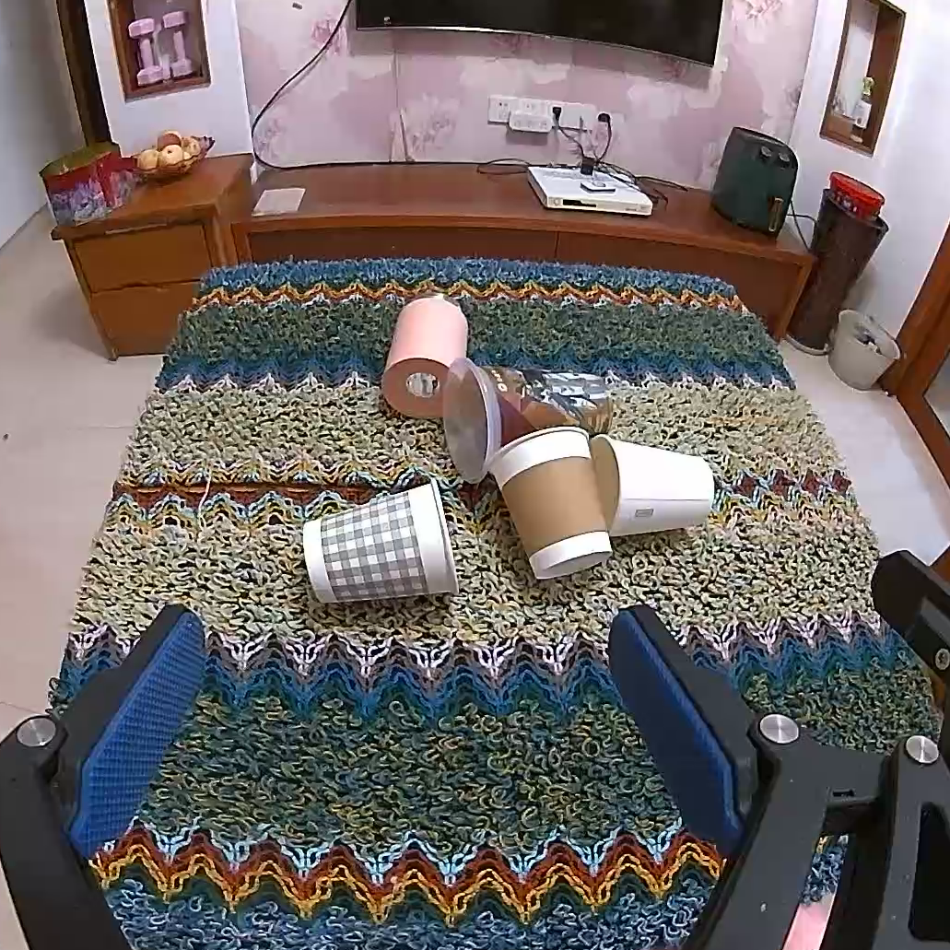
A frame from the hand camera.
(1) If the white cup at (x=656, y=486) had to be moved to sit on the centre marker, should it go right or left?
(A) right
(B) left
Solution: B
(2) If you're looking at the grey checked paper cup at (x=378, y=544) in the image and want to look at the brown-sleeved paper cup at (x=553, y=499) next, which way do you shift your gaze, right or left?
(A) left
(B) right
Solution: B
(3) Reading this image like a line of Arabic text, which would you reach first, the white cup at (x=656, y=486) or the grey checked paper cup at (x=378, y=544)?
(A) the grey checked paper cup
(B) the white cup
Solution: B
